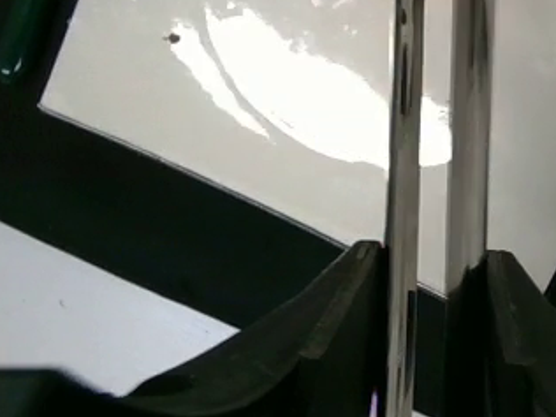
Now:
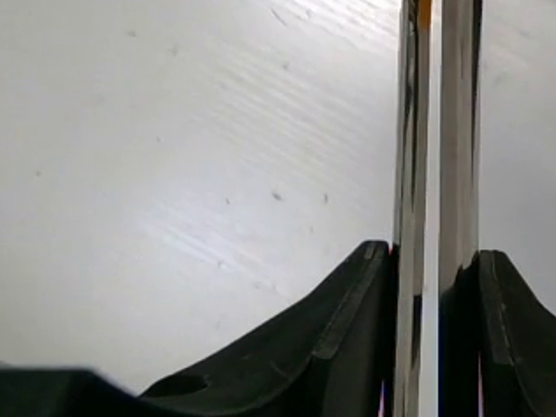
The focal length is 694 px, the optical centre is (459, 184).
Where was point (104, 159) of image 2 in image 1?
out of view
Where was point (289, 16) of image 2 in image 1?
out of view
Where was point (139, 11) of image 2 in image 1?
out of view
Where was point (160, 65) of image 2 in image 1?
out of view
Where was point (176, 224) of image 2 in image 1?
out of view
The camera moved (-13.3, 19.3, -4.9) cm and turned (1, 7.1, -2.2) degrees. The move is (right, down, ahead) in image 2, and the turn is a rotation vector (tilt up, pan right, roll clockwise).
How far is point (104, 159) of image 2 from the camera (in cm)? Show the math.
In image 1: out of view, so can't triangulate
Depth ≈ 36.2 cm
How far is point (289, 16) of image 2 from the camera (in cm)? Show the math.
In image 1: out of view, so can't triangulate
Depth ≈ 34.8 cm
